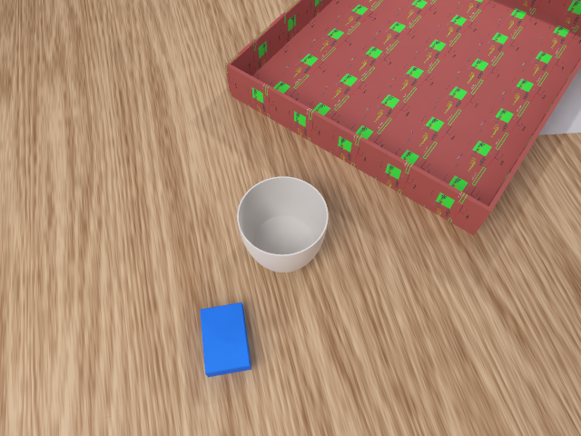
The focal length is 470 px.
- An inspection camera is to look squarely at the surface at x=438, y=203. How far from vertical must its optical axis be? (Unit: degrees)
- about 90°
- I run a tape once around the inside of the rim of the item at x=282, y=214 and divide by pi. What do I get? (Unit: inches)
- about 4 in
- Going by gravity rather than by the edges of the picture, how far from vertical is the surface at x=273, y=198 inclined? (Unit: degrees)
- about 8°
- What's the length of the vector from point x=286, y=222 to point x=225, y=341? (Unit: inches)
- about 6 in
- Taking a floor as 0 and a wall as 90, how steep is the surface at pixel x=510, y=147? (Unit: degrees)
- about 0°
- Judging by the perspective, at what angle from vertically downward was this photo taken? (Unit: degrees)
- about 29°
